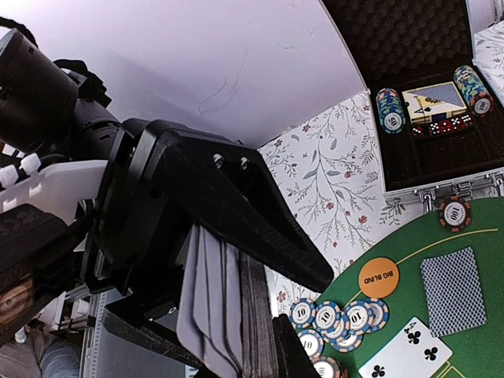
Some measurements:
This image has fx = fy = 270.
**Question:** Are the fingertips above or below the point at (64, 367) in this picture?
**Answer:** Above

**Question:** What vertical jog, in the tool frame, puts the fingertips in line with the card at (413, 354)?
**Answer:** Down 15.2 centimetres

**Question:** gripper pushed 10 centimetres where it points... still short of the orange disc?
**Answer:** Yes

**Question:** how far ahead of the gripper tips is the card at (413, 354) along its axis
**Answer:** Around 4.7 centimetres

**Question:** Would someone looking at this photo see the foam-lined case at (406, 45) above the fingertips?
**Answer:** Yes

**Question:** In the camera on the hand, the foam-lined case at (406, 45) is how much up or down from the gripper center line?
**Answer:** Up 14.6 centimetres

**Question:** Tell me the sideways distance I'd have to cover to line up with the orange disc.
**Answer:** Right 14.3 centimetres

